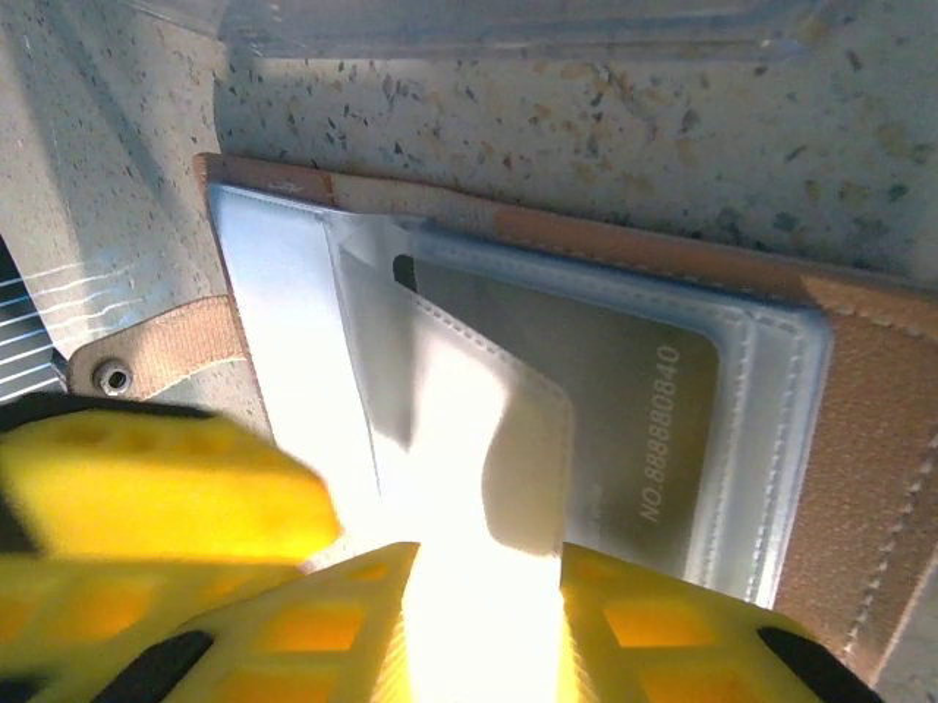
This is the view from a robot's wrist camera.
[request] by how far is the numbered card at (647, 425) above or below the gripper axis in the wrist cam image
Answer in centimetres. Just the number. Count up as positive.
[reply] 2.9
[request] Give me the side offset to the numbered card at (647, 425), measured from the fingertips. Answer in centimetres. Just the number. Count right as positive.
[reply] 2.3
